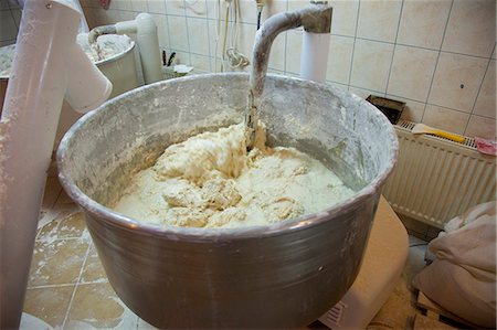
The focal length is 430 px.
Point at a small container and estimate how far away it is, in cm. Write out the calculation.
Location: (388, 107)
Edge pixels: (368, 96), (401, 114)
Apparent size = sqrt((401 - 368)^2 + (114 - 96)^2) = 38 px
Real size: about 15.0 cm
Depth = focal length * real size / apparent size = 430 * 15.0 / 38 = 169.7 cm
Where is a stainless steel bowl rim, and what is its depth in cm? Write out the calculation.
Location: (215, 232)
Edge pixels: (66, 189), (381, 185)
Apparent size = sqrt((381 - 66)^2 + (189 - 185)^2) = 315 px
Real size: about 63.7 cm
Depth = focal length * real size / apparent size = 430 * 63.7 / 315 = 87.0 cm
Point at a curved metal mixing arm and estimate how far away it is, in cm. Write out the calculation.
Location: (265, 42)
Edge pixels: (245, 119), (313, 4)
Apparent size = sqrt((313 - 245)^2 + (119 - 4)^2) = 134 px
Real size: about 41.0 cm
Depth = focal length * real size / apparent size = 430 * 41.0 / 134 = 131.6 cm
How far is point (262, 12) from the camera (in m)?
1.921
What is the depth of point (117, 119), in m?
1.346
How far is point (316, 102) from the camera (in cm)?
143.9
